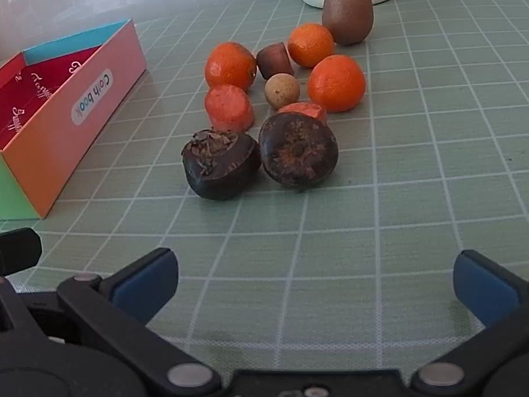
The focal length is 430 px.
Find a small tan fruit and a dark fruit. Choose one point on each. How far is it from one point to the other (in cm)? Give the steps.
Small tan fruit: at (281, 90), depth: about 29.1 cm
Dark fruit: at (220, 159), depth: about 22.5 cm
Offset in the image plane: about 5.4 cm
Depth offset = 29.1 - 22.5 = 6.6 cm
Distance = sqrt(offset in the image plane^2 + depth offset^2) = sqrt(5.4^2 + 6.6^2) = 8.5 cm
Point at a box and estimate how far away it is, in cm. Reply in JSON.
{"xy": [1, 157], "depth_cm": 20.8}
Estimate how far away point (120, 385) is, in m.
0.050
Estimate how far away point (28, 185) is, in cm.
23.1
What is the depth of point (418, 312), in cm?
15.3
